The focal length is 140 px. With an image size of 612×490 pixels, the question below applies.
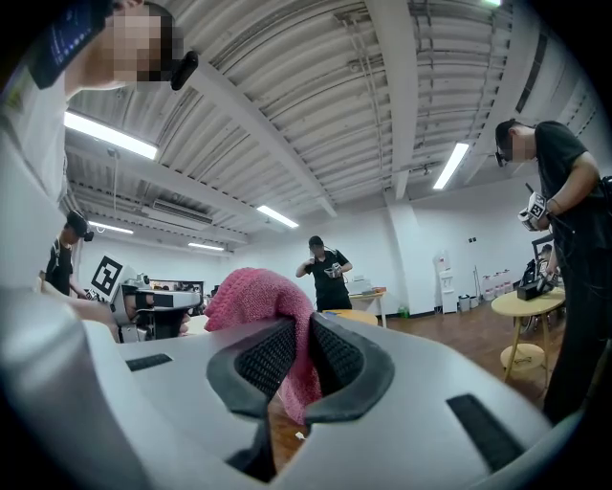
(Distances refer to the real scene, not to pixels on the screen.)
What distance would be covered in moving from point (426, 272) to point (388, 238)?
1139mm

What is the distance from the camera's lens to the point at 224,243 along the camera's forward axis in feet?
17.879

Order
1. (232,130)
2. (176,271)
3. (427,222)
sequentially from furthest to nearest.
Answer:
(176,271)
(427,222)
(232,130)

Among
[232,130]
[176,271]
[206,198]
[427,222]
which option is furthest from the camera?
[176,271]

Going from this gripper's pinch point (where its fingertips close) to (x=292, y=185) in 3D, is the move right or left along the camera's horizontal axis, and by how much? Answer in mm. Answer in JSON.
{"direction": "left", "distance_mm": 229}

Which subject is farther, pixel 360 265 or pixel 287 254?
pixel 287 254

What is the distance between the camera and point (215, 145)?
1617 millimetres

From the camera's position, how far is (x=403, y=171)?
79.52 inches

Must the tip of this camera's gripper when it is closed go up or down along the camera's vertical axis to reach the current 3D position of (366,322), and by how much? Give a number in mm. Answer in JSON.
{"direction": "down", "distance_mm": 608}

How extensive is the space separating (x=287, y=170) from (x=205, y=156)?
1375 millimetres

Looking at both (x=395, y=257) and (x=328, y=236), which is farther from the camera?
(x=328, y=236)

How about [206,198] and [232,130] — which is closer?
[232,130]

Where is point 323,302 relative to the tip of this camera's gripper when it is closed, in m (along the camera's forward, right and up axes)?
(1.650, 0.267, -0.746)

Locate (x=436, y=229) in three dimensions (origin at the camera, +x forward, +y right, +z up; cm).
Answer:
(264.6, 312.6, 28.3)

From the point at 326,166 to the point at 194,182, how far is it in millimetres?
2406

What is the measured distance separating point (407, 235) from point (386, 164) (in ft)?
5.279

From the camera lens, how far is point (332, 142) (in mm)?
1861

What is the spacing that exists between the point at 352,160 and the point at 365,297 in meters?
2.425

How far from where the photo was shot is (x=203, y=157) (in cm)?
173.6

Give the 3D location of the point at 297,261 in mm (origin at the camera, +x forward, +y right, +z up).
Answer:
(4133, -168, -598)

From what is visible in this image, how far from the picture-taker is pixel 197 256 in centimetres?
478.6

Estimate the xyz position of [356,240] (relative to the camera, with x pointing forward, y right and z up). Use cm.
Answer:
(348.3, 132.7, 1.4)

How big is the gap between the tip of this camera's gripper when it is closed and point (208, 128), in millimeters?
2264

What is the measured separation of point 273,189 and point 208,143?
1.517 metres

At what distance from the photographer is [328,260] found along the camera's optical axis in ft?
5.959

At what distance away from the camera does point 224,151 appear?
1748 millimetres

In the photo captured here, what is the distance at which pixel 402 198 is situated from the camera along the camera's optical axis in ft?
9.702
